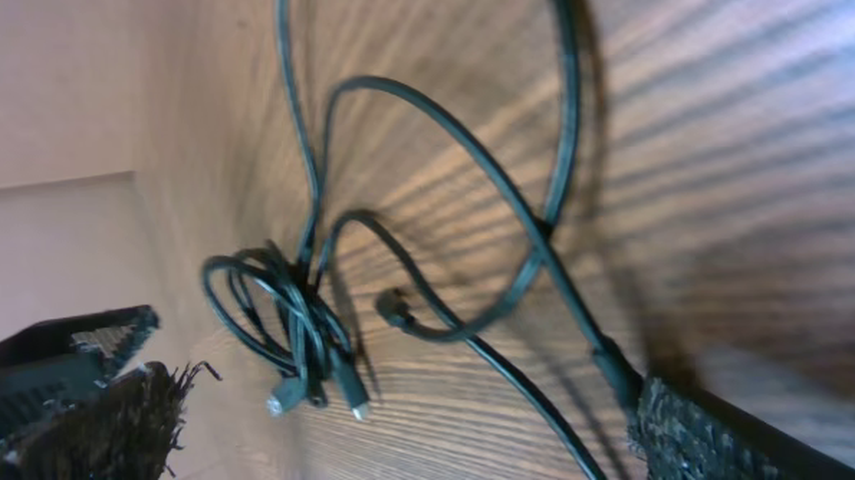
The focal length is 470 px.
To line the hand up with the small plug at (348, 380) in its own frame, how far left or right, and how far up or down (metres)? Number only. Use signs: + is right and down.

(-0.035, 0.105)

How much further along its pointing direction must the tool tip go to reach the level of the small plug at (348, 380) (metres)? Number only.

0.113

